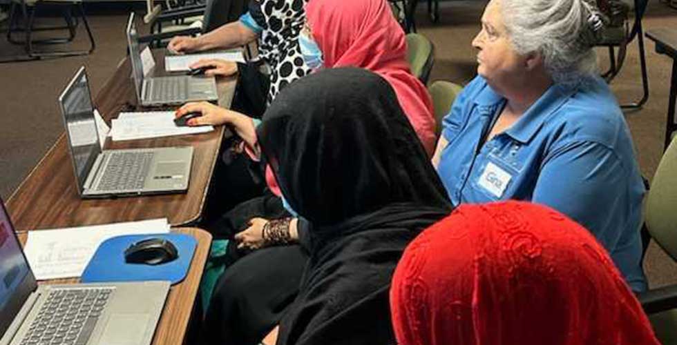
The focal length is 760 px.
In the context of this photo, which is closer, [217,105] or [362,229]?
[362,229]

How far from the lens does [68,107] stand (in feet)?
5.68

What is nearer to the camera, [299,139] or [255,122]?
[299,139]

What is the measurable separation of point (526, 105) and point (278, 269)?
68cm

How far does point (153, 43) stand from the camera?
3521 millimetres

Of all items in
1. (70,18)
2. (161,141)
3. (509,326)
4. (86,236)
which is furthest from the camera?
(70,18)

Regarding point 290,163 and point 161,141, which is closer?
point 290,163

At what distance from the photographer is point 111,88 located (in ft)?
8.30

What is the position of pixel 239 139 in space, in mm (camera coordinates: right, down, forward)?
(-303, -100, 2316)

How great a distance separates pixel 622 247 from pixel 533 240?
930mm

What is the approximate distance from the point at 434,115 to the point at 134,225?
955mm

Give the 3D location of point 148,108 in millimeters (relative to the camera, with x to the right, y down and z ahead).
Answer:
(-590, -198, 2350)

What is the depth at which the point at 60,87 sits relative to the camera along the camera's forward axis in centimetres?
483

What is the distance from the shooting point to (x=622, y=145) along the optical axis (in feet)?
4.84

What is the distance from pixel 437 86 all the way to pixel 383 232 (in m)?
1.04

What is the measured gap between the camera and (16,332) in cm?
123

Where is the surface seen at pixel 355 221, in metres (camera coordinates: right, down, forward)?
(0.03, 0.09, 1.34)

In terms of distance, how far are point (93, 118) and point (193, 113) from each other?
0.33 metres

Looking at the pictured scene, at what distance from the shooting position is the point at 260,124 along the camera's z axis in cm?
147

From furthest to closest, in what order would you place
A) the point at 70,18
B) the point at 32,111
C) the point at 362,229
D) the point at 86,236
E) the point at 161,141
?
1. the point at 70,18
2. the point at 32,111
3. the point at 161,141
4. the point at 86,236
5. the point at 362,229

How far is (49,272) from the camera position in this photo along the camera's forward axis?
143cm

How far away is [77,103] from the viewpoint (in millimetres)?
1820

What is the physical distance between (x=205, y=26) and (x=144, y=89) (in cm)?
91
